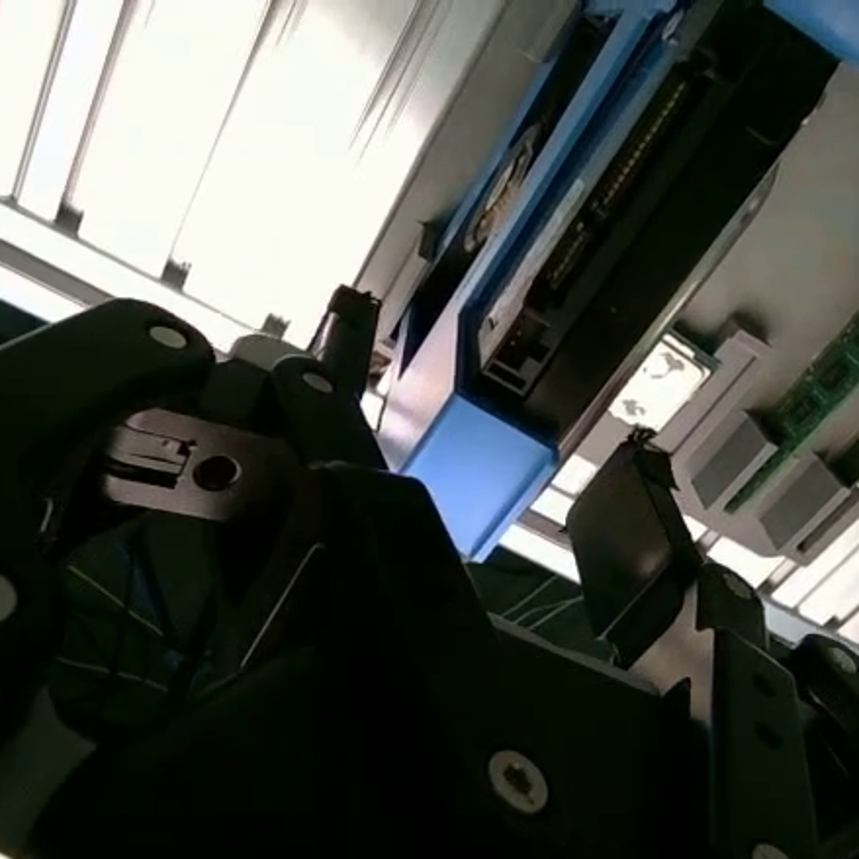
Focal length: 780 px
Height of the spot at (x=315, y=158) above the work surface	0 mm
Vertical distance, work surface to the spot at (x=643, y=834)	225 mm
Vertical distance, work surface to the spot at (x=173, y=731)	228 mm
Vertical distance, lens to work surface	271 mm
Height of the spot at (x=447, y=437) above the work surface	158 mm
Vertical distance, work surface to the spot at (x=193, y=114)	0 mm
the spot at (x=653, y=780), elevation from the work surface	218 mm
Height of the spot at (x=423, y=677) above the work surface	221 mm
